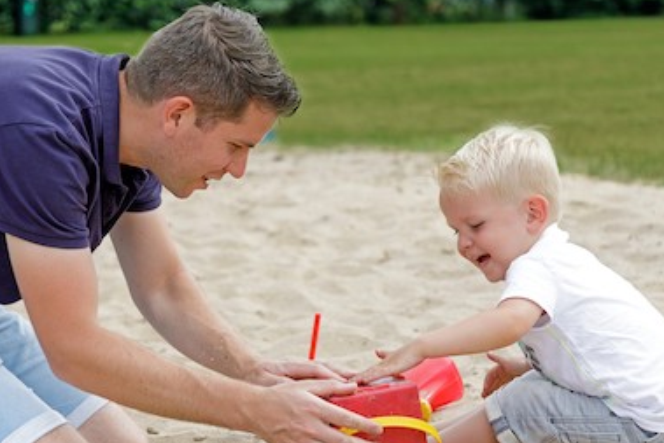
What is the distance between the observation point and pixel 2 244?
354 centimetres

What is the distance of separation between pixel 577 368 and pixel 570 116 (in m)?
7.46

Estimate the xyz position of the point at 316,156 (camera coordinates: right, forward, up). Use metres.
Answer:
(-0.09, 9.18, 0.37)

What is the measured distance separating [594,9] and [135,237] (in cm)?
2618

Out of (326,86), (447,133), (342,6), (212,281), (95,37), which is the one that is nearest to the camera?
(212,281)

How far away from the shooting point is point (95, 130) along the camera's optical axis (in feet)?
11.0

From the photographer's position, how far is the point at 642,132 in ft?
32.8

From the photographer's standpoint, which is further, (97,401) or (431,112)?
(431,112)

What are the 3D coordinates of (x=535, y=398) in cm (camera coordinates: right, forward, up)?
(48, 380, -41)

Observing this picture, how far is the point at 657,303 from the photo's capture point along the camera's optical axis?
5396 millimetres

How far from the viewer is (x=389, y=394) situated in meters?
3.46

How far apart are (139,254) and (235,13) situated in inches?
34.9

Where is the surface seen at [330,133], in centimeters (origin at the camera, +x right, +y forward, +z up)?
(-1, 1024, 55)

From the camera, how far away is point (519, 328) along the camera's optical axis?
11.6ft

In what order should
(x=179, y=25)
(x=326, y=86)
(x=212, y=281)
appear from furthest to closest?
(x=326, y=86), (x=212, y=281), (x=179, y=25)

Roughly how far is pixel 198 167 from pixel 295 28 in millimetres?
22000

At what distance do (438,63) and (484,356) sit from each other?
12.0 metres

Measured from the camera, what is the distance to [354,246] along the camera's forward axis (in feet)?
21.3

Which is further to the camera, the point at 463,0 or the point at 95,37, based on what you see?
the point at 463,0

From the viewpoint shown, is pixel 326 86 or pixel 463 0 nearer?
pixel 326 86

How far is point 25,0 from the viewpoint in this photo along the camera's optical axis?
2155 cm

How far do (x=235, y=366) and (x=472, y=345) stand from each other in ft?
2.24

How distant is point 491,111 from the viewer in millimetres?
11656
